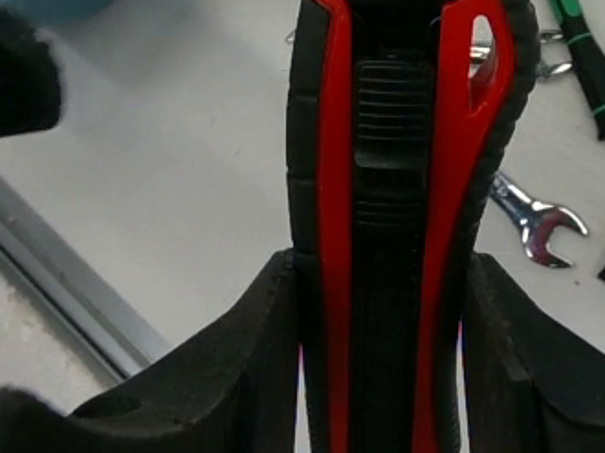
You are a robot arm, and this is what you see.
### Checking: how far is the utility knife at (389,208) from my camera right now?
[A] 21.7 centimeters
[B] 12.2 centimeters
B

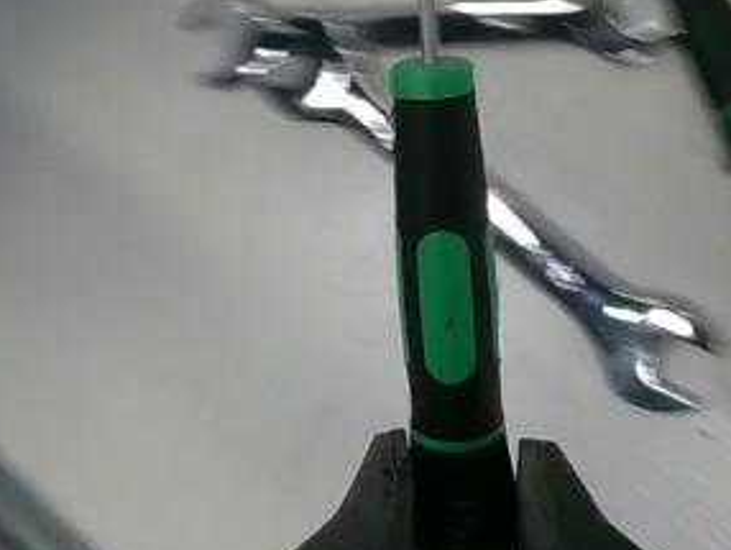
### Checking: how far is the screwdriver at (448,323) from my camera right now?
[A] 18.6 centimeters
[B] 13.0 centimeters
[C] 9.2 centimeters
B

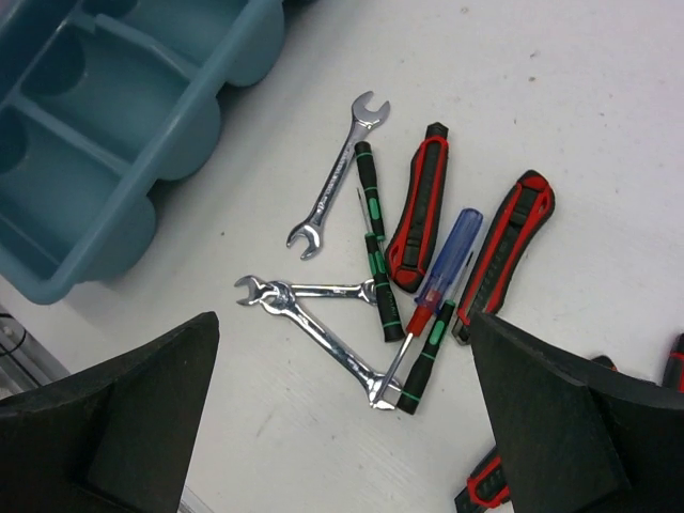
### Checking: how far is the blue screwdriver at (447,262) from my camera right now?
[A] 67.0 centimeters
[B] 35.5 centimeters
B

